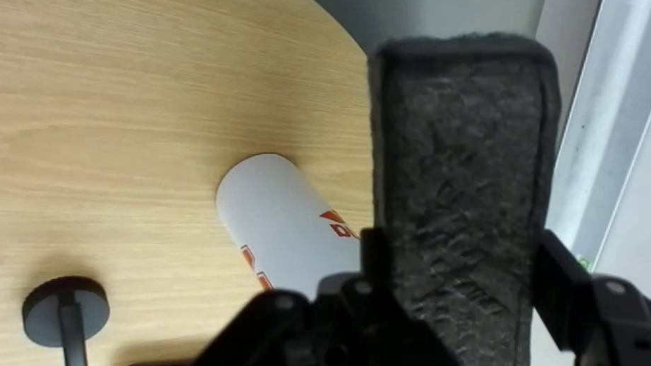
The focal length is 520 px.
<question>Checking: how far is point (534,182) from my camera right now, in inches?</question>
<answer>Depth: 5.3 in.</answer>
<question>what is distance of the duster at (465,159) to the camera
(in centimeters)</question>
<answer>Depth: 13.3 cm.</answer>
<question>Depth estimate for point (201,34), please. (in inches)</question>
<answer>About 16.7 in.</answer>
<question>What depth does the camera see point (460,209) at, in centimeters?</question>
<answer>Depth: 13.7 cm.</answer>
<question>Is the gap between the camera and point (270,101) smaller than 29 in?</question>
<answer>yes</answer>
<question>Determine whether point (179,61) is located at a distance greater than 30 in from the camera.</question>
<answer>no</answer>
